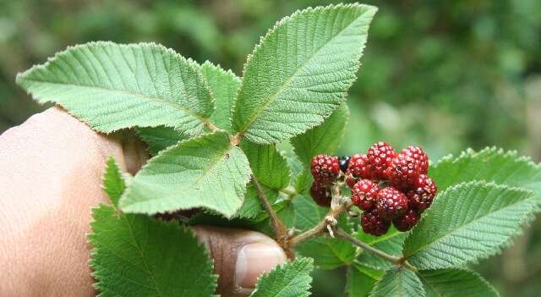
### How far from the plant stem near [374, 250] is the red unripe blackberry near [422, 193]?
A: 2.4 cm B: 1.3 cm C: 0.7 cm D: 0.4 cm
A

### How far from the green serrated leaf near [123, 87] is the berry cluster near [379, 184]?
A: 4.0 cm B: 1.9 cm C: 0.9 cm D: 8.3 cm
D

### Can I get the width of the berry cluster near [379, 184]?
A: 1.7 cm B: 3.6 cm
B

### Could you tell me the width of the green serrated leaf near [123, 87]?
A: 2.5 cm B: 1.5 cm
A

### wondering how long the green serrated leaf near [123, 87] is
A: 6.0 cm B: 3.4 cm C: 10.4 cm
A

